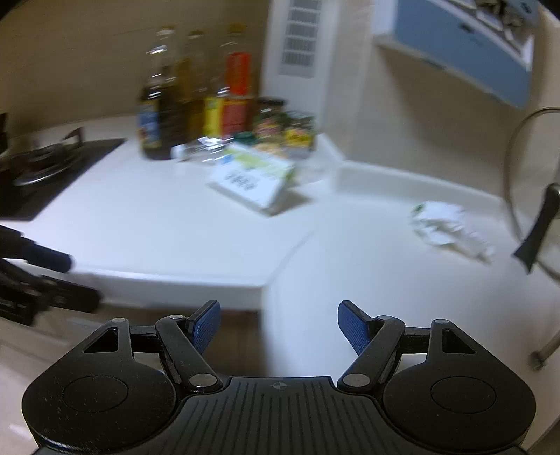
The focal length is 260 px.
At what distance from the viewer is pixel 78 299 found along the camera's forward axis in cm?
13.3

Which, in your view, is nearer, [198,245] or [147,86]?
[198,245]

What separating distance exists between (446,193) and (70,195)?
2.268ft

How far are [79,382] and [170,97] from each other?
0.513 metres

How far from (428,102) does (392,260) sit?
27.8 cm

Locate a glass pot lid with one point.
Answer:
(532, 196)

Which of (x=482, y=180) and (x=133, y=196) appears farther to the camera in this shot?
(x=482, y=180)

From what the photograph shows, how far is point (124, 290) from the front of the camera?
0.235m

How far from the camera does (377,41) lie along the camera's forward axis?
27.9 cm

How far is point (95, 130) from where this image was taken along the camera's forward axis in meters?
0.613

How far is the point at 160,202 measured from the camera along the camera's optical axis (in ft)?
1.141

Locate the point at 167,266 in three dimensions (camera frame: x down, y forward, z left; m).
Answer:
(0.025, 0.248, 0.112)

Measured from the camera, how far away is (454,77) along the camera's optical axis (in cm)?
30.4

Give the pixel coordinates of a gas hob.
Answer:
(46,165)

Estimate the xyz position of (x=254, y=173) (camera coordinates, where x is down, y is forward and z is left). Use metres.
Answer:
(-0.093, 0.349, 0.033)

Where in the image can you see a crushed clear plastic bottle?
[200, 151]

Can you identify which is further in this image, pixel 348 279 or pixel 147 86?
pixel 147 86

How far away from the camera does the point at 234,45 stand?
0.420 metres

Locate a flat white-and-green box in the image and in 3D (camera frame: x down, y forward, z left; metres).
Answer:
[252, 179], at (-0.085, 0.348, 0.035)

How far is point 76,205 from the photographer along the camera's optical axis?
1.055 feet

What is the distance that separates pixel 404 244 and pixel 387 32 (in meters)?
0.292
